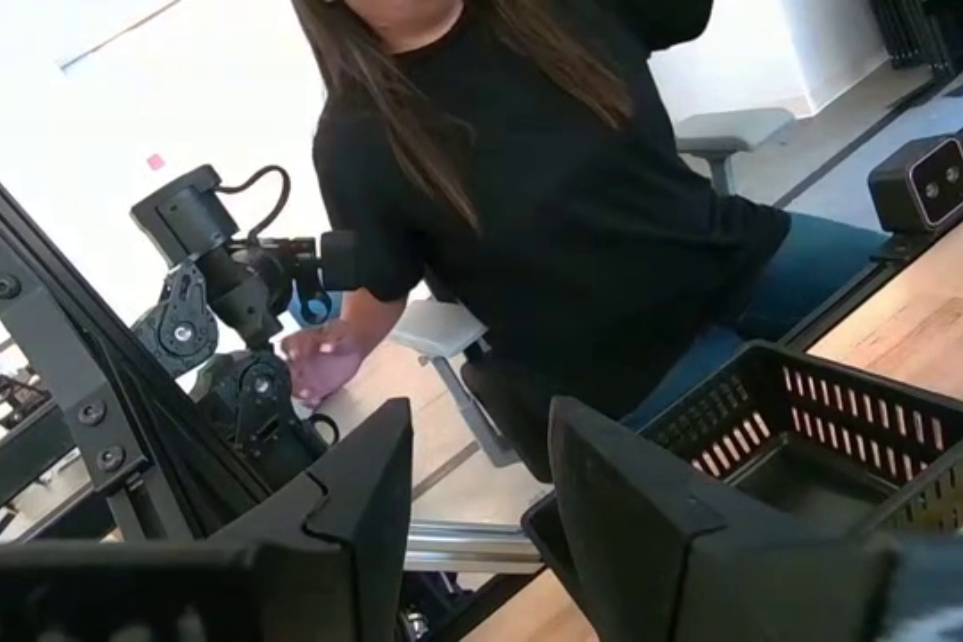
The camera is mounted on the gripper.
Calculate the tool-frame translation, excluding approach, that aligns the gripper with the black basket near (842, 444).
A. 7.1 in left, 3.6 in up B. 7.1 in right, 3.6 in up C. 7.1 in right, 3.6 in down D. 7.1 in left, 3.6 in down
C
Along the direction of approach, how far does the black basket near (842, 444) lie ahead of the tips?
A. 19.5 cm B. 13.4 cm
B
